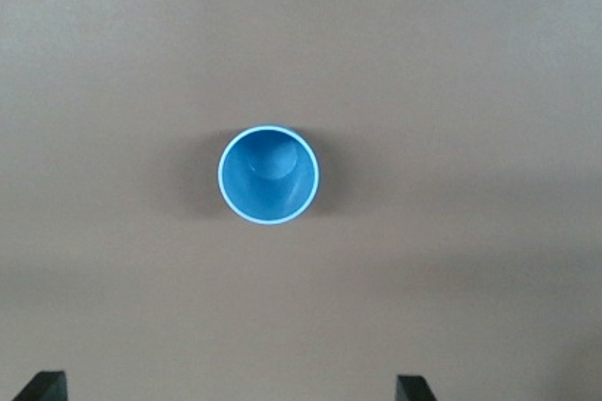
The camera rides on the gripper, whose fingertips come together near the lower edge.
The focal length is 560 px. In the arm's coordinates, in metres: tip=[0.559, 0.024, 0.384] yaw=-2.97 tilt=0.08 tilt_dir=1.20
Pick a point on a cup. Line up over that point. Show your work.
Cup: at (267, 165)
Going straight down, the gripper lands at: (274, 175)
Error right in the picture: about -0.006 m
Error up in the picture: about 0.010 m
Picture right, in the arm's axes = (cos(yaw), sin(yaw)) = (cos(-2.97), sin(-2.97)) = (-0.985, -0.171)
Picture up, in the arm's axes = (-sin(yaw), cos(yaw)) = (0.171, -0.985)
Move = error right * picture right + error up * picture up = -0.006 * (-0.985, -0.171) + 0.010 * (0.171, -0.985) = (0.008, -0.009) m
Goal = tip + move = (0.559, 0.024) + (0.008, -0.009) = (0.567, 0.015) m
Distance to move = sqrt(0.008^2 + (-0.009)^2) = 0.012 m
Lined up already (within 0.02 m)? 0.012 < 0.02, so yes
